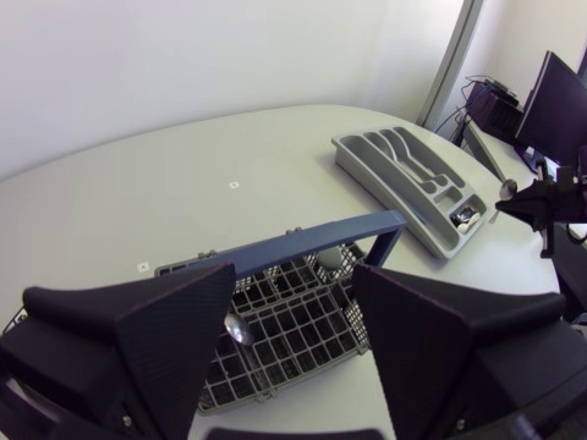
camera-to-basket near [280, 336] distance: 22.6 cm
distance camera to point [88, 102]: 45.3 cm
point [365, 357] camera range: 33.9 cm
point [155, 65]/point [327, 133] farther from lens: point [327, 133]
